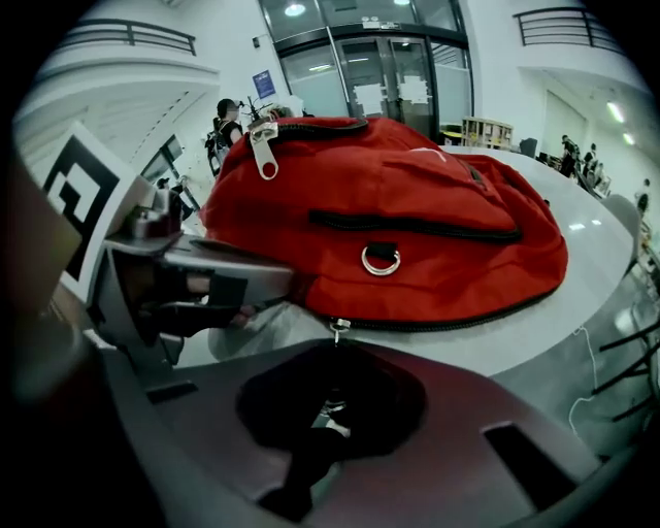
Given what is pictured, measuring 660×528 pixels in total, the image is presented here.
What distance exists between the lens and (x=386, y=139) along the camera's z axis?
0.581 ft

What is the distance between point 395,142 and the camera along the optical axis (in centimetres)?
18.0

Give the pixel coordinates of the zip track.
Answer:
[464,323]

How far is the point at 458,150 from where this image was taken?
40.4cm

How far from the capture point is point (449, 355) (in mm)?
91

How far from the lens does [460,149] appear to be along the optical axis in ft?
1.347
